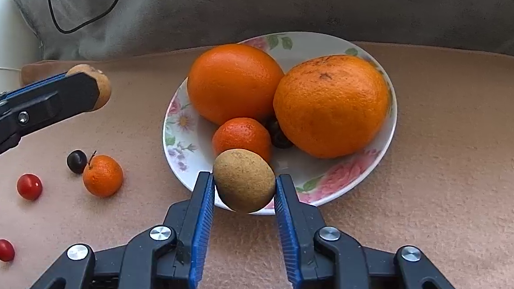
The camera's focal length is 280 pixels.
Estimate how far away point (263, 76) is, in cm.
18.9
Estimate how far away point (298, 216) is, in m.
0.089
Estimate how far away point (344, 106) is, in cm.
13.5
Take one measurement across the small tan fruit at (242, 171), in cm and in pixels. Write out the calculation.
True size: about 2.9 cm
Edges: (237, 149), (252, 212)
Size in pixels = sqrt((252 - 237)^2 + (212 - 149)^2) = 65 px
